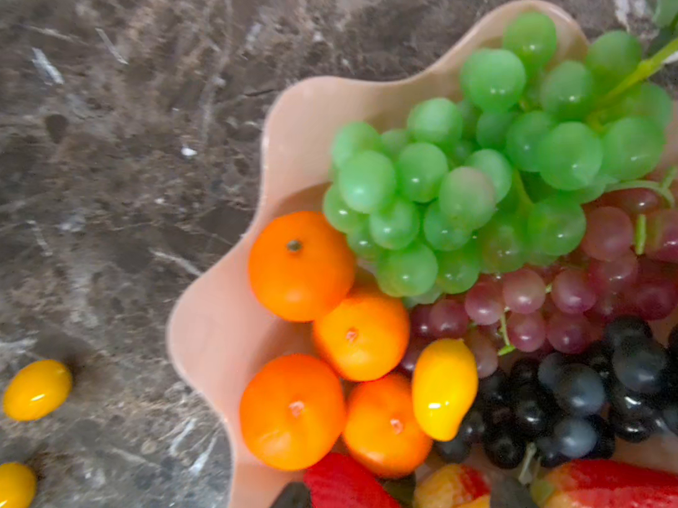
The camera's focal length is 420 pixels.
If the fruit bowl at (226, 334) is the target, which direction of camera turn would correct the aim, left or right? left
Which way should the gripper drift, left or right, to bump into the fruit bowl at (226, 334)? left
